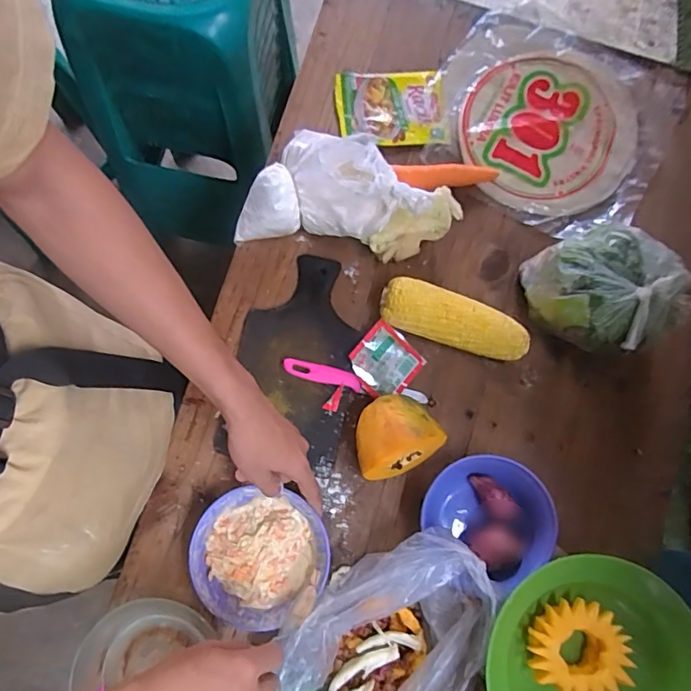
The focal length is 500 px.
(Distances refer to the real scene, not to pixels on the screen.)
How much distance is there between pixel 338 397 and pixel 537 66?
54.9 cm

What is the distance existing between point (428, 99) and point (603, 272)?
334 mm

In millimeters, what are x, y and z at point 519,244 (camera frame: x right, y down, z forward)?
(224, -125, 700)

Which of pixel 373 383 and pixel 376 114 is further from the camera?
pixel 376 114

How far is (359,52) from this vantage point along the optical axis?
75.4 centimetres

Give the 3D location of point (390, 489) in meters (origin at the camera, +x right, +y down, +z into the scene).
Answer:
(0.052, 0.177, 0.591)

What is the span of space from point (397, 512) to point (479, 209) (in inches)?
15.93

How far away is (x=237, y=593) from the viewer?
51.9cm

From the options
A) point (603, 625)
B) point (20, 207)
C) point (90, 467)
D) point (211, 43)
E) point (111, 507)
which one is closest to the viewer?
point (20, 207)

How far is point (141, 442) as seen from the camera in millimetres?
487

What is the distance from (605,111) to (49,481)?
83.1 centimetres

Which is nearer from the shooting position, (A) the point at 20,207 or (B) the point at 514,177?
(A) the point at 20,207

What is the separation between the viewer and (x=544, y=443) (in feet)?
2.096

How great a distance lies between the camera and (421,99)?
28.61 inches

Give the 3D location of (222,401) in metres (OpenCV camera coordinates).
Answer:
(-0.110, 0.052, 0.432)

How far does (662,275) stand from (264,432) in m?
0.463

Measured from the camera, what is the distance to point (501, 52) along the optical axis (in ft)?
2.493

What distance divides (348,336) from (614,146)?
0.473m

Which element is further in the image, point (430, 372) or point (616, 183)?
point (616, 183)

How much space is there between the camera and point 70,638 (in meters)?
1.227

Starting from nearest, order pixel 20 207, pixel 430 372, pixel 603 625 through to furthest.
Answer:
pixel 20 207 < pixel 603 625 < pixel 430 372

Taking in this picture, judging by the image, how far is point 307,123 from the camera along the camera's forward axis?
0.697m

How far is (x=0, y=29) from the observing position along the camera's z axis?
0.896 ft
